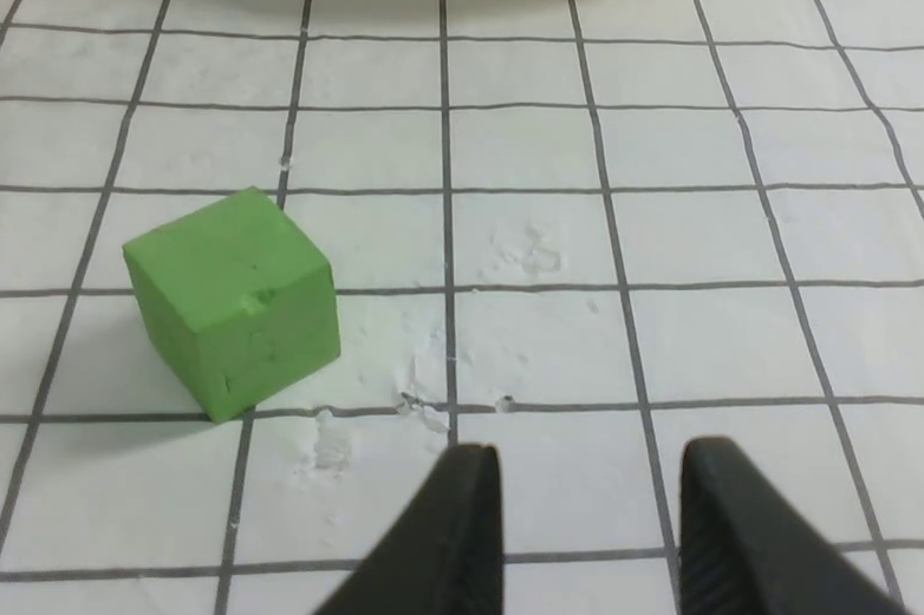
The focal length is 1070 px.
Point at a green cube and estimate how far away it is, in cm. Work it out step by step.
Location: (232, 279)
Edges: (195, 212), (283, 388)
Size in pixels = √((283 - 195)² + (388 - 212)²) = 197 px
Physical size ≈ 4.6 cm
Depth = focal length · physical size / size in pixels = 1070 · 4.6 / 197 = 25.0 cm
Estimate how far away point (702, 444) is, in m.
0.115
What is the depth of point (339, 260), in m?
0.293
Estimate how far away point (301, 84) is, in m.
0.348
